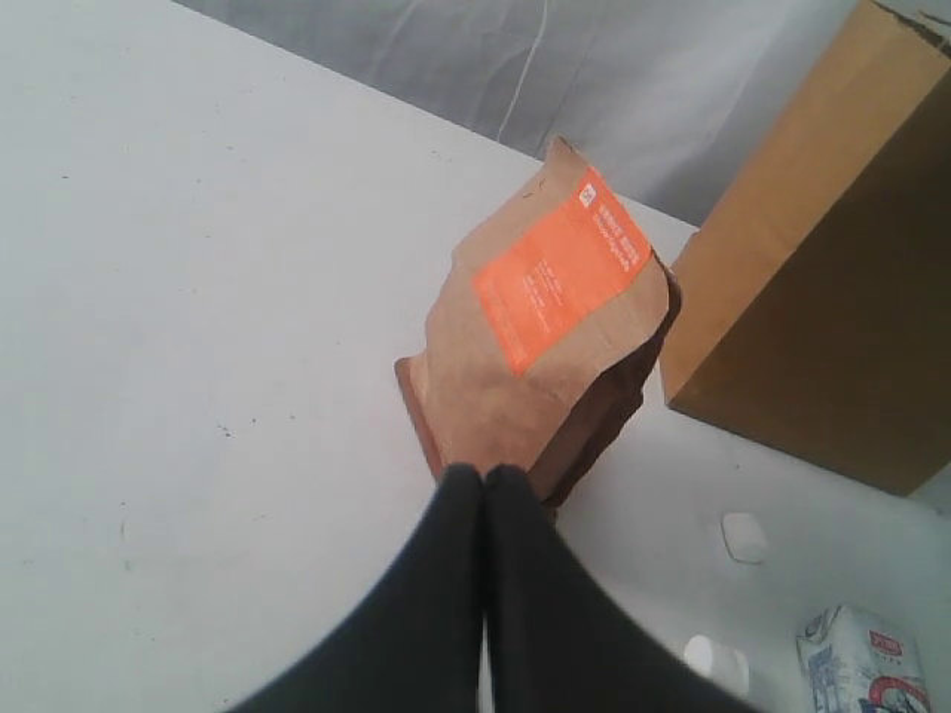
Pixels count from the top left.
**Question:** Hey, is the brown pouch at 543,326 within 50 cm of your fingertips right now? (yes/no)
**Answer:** yes

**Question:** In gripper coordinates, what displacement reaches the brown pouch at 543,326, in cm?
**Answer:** right: 3.0 cm, down: 4.8 cm and forward: 21.5 cm

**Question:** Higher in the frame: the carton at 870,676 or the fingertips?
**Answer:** the fingertips

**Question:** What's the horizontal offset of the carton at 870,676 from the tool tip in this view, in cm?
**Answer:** right: 19.7 cm

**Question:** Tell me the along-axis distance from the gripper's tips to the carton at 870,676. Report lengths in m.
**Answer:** around 0.184 m

